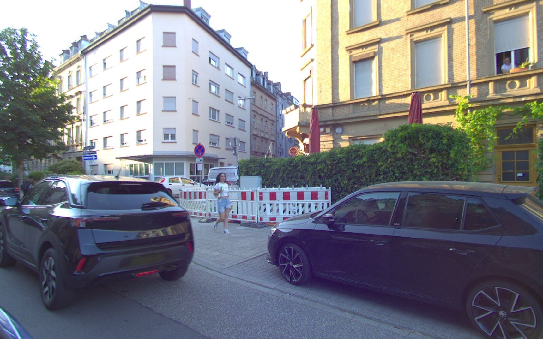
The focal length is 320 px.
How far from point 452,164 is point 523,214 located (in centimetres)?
457

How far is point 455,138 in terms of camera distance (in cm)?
727

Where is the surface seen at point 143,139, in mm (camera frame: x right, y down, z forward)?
(-12040, -2684, 29228)

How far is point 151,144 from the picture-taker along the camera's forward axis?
2811 cm

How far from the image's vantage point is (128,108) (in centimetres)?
3097

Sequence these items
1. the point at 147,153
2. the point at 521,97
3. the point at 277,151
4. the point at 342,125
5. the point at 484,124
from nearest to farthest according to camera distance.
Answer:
1. the point at 521,97
2. the point at 484,124
3. the point at 342,125
4. the point at 147,153
5. the point at 277,151

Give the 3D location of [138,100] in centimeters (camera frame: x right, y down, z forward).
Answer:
(-1267, -639, 2964)

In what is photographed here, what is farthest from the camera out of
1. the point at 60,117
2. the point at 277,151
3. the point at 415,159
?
the point at 277,151

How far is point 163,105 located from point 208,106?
547 centimetres

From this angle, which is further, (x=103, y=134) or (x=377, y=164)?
(x=103, y=134)

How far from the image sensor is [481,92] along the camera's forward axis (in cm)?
1279

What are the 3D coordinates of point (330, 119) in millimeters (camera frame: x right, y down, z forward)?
(3144, -2592, 16834)

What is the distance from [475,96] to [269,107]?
40286 millimetres

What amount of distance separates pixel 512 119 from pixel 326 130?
778 centimetres

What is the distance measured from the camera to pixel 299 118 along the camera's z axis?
56.7 ft

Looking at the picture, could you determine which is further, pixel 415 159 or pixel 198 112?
pixel 198 112

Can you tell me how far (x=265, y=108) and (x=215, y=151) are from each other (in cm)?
1888

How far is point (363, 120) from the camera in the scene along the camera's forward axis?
15701 mm

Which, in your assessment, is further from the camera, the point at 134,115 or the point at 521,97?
the point at 134,115

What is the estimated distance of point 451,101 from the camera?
13398mm

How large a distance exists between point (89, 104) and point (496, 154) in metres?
39.6

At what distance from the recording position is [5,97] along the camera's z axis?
17.6m

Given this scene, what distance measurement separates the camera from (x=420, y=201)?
3606mm
